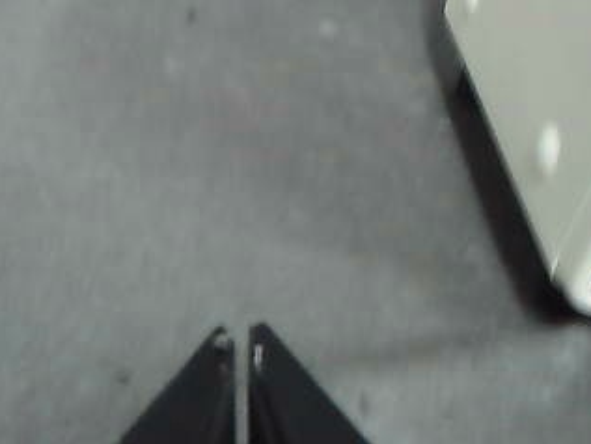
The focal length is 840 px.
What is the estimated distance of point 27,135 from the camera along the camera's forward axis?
0.338 m

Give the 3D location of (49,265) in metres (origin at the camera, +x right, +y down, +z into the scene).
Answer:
(-0.083, 0.015, 0.285)

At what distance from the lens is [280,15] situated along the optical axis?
465 millimetres

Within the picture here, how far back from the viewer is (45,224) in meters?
0.299

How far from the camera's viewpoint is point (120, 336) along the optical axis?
0.881ft

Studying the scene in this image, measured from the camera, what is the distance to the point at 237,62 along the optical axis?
1.363 feet

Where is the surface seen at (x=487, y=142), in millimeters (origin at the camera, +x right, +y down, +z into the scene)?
(90, -37, 401)

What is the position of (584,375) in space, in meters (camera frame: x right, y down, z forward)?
(0.096, 0.051, 0.297)

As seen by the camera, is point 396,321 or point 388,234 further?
point 388,234

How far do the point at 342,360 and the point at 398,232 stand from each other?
2.95 inches

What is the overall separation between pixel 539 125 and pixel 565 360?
82mm

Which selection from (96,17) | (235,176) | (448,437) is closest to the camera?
(448,437)

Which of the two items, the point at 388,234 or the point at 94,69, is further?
the point at 94,69

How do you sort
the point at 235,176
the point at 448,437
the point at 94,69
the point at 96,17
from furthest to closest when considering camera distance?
the point at 96,17 → the point at 94,69 → the point at 235,176 → the point at 448,437

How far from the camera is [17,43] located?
1.281ft

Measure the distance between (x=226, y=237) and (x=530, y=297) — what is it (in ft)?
0.375

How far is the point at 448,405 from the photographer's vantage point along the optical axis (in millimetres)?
275

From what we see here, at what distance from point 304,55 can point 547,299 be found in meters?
0.183

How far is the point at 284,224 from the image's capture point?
32.6 centimetres

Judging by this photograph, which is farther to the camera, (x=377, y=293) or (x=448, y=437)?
(x=377, y=293)

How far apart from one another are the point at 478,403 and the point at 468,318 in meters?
0.037

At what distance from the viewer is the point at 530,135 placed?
12.30 inches

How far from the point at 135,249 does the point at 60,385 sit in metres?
0.064
